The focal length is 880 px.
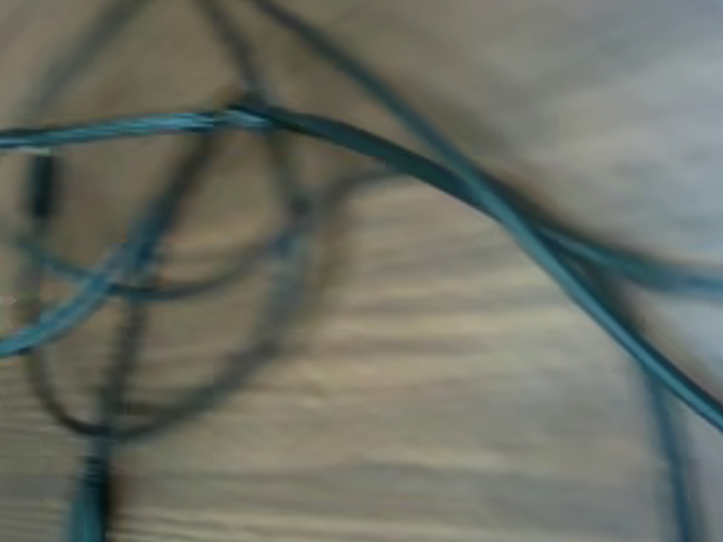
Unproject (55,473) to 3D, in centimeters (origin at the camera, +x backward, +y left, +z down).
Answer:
(-30.9, 11.3, 7.5)

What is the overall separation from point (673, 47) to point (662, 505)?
8.7 centimetres

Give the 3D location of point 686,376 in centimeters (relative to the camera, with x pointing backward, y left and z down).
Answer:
(-17.5, -5.9, 2.0)

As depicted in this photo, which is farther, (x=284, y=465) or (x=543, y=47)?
(x=284, y=465)

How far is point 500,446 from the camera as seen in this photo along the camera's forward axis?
0.650 ft

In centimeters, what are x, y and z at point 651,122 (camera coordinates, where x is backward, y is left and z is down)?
(-18.2, -5.5, -2.8)

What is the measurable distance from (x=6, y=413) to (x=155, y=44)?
0.160 metres

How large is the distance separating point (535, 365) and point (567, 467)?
2.2cm

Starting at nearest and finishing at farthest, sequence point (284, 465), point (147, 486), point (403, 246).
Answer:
point (403, 246) → point (284, 465) → point (147, 486)

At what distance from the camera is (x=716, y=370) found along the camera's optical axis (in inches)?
6.80

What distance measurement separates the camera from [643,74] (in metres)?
0.183

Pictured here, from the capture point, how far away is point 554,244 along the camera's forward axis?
0.193m

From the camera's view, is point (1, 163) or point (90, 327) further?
point (1, 163)

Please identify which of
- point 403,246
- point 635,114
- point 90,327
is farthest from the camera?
point 90,327

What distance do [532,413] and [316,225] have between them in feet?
0.247

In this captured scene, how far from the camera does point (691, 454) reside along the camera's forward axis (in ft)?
0.571

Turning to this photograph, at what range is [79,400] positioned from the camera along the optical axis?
30.1 cm

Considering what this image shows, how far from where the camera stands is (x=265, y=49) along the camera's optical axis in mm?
249

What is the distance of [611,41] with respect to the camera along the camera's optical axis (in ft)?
0.614

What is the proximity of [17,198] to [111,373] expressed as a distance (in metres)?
0.094

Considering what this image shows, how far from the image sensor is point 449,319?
0.208 m

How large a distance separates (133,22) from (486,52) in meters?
0.138

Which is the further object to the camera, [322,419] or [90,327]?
[90,327]
